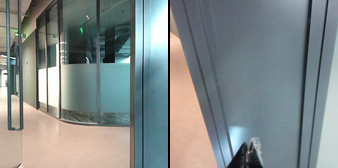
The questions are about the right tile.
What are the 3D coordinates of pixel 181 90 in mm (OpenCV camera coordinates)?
(-972, 82, 2211)

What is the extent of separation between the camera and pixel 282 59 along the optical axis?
1.104 feet

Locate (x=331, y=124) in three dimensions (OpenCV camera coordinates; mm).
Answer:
(221, 115, 441)

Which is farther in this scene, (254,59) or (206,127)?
(206,127)

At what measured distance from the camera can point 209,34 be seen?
1.039 ft

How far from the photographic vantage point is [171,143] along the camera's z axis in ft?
4.54

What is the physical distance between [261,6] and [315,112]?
265mm

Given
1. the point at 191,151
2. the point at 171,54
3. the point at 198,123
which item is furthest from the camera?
the point at 171,54

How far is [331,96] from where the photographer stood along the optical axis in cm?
40.1

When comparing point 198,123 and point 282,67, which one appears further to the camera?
point 198,123

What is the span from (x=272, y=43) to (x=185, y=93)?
2.04 meters

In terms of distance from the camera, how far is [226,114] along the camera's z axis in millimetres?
408

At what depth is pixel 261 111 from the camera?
401 mm

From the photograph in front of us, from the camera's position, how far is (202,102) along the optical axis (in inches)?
15.17

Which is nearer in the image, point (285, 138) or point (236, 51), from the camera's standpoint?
point (236, 51)

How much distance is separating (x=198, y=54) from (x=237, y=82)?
0.328 ft

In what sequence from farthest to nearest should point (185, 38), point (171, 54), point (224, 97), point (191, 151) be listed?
point (171, 54) > point (191, 151) > point (224, 97) > point (185, 38)

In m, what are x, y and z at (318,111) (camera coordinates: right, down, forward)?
(0.157, 0.067, 0.378)

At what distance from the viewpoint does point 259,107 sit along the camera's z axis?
395 millimetres

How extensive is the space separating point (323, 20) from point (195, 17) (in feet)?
0.77

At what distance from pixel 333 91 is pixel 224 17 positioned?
30.8 cm

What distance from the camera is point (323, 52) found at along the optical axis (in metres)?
0.31

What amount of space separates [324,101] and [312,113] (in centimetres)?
4.1
